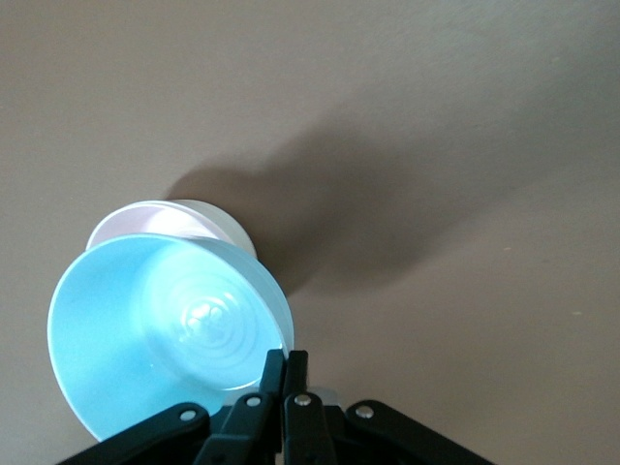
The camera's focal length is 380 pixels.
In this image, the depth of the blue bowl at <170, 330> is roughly 0.211 m.
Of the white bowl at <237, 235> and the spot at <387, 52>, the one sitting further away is the white bowl at <237, 235>.
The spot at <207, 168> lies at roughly 0.264 m from the camera.
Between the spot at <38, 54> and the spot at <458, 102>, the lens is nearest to the spot at <458, 102>.
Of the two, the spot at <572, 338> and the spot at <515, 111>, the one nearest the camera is the spot at <515, 111>.
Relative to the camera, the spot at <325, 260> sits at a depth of 0.271 m.
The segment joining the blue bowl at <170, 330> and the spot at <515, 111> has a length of 0.234 m.
